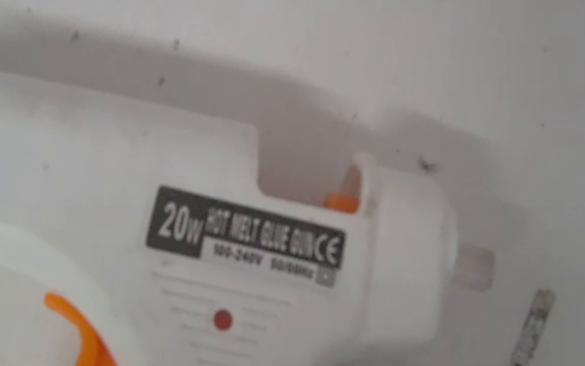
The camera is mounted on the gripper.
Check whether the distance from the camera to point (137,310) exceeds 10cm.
No.
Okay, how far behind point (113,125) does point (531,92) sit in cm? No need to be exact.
Approx. 4cm.
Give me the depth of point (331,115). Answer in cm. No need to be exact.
Approx. 11cm.
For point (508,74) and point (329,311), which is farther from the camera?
Point (508,74).
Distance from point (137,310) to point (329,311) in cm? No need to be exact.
Approx. 3cm.
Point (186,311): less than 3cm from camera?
No.
